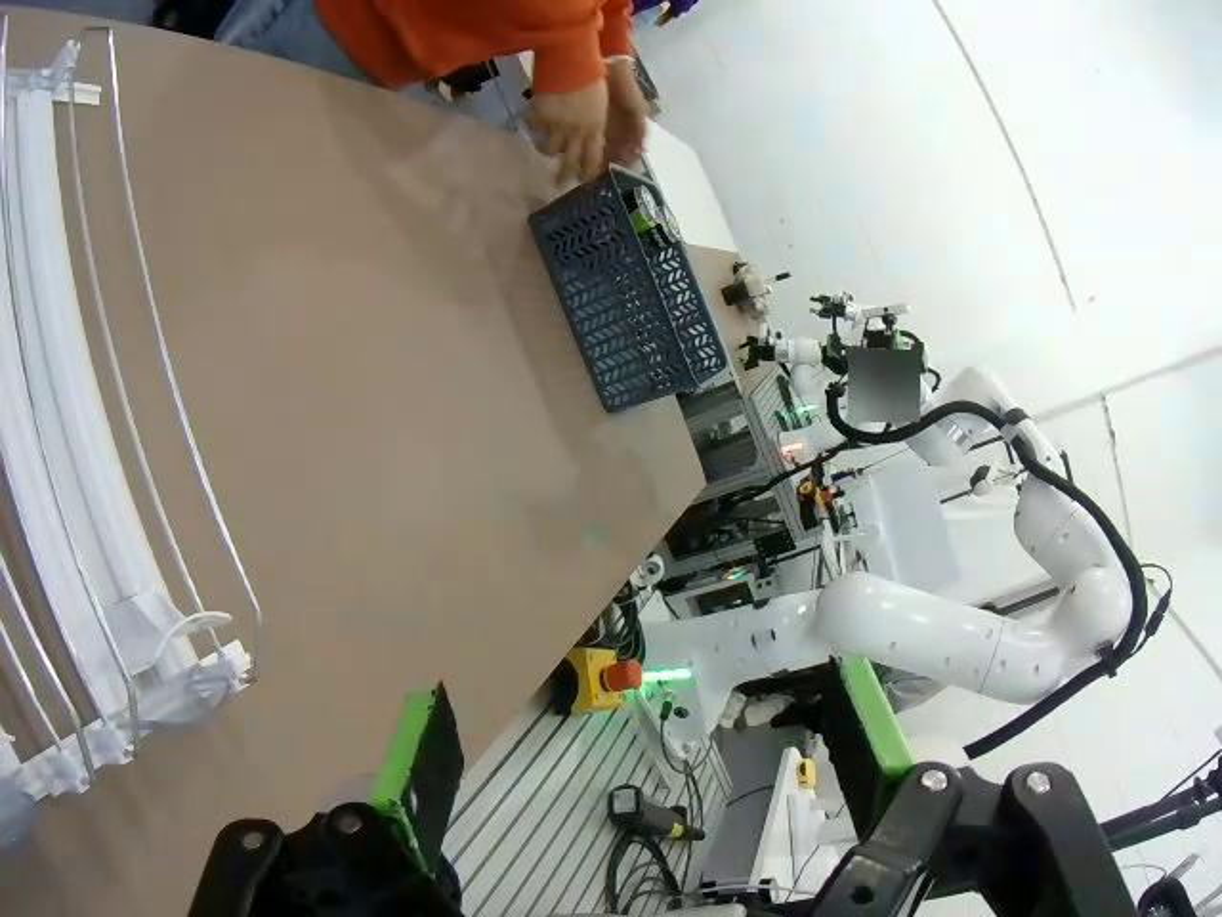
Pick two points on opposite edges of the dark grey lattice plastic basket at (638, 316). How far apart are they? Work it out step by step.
True size ≈ 27.7 cm
Opposite edges: (586, 186), (669, 393)
Size in pixels = √((669 − 586)² + (393 − 186)²) = 223 px
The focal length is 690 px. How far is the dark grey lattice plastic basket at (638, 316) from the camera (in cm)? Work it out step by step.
Distance from the camera = focal length × true size / size in pixels = 690 × 27.7 / 223 = 85.7 cm
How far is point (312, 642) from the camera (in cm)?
37.6
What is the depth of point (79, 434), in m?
0.265
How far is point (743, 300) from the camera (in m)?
2.754
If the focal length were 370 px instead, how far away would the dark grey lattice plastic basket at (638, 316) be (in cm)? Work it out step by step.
Distance from the camera = focal length × true size / size in pixels = 370 × 27.7 / 223 = 46.0 cm
